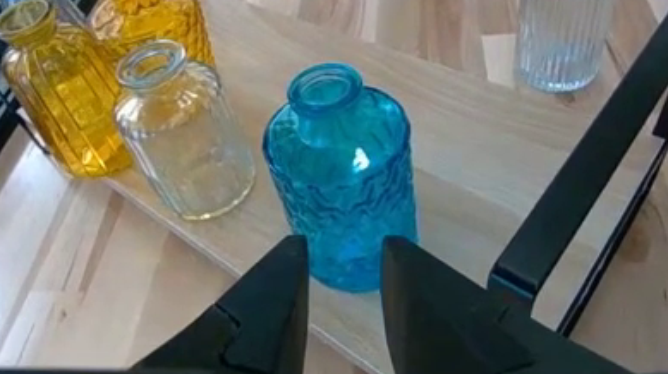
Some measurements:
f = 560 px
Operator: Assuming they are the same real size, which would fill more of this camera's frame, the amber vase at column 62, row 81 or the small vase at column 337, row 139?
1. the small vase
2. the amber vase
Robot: 1.
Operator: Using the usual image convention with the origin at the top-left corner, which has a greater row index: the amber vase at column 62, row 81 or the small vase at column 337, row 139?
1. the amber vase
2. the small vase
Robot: 2.
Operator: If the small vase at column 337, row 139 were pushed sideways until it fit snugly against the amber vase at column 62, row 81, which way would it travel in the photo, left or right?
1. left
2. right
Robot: 1.
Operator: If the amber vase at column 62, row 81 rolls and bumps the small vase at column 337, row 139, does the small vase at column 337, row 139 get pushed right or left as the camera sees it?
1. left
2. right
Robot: 2.
